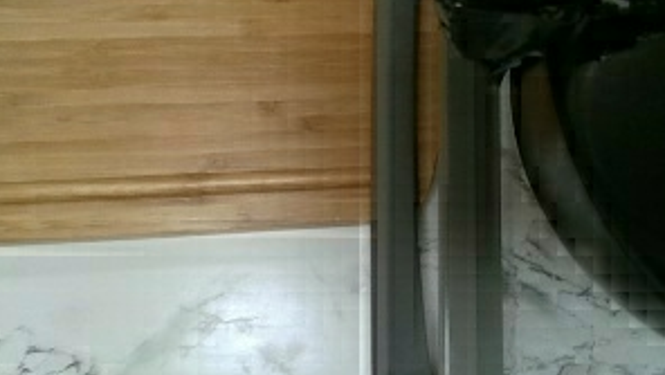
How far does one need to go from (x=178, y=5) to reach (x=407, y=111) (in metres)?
0.110

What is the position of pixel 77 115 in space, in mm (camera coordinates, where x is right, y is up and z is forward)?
(-106, 30, 304)

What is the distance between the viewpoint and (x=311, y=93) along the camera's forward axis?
0.992 feet

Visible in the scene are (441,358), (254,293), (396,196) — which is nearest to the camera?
(441,358)

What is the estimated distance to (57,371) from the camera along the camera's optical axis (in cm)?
30.4

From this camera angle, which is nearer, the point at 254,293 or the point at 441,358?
the point at 441,358

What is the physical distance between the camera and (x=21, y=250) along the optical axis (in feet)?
1.020

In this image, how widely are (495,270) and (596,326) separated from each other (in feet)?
0.318

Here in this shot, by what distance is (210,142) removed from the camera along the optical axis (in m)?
0.301

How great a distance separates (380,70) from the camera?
0.964ft

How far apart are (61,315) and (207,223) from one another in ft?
0.241

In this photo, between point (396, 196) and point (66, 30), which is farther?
point (66, 30)

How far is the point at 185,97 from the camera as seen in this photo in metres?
0.304

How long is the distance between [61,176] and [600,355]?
0.804ft

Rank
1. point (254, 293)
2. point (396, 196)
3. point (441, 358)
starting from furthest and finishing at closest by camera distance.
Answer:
point (254, 293), point (396, 196), point (441, 358)

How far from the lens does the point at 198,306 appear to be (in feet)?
1.005

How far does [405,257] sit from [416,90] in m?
0.072

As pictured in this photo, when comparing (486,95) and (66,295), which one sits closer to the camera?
(486,95)

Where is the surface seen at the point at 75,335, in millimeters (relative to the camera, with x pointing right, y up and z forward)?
(-108, -63, 306)

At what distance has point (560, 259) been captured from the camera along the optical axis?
1.009ft

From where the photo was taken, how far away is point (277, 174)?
29.9 cm

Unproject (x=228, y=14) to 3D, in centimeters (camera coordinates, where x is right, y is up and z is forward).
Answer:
(-4.5, 7.5, 30.8)

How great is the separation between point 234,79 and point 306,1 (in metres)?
0.047
